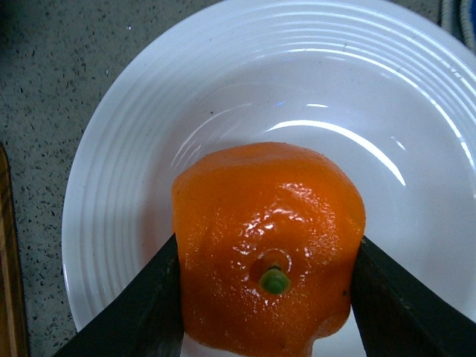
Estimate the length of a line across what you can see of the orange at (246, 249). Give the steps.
Real size ≈ 5.1 cm
Endpoints: (178, 249), (357, 249)
Size in the image = 357 − 178 = 179 px
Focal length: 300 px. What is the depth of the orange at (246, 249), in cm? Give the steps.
Depth = focal length × real size ÷ size in the image = 300 × 5.1 ÷ 179 = 8.5 cm
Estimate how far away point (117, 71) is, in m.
0.167
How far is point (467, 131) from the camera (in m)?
0.140
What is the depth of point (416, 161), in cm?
15.2
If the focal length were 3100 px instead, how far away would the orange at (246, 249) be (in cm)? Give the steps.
Depth = focal length × real size ÷ size in the image = 3100 × 5.1 ÷ 179 = 88.3 cm
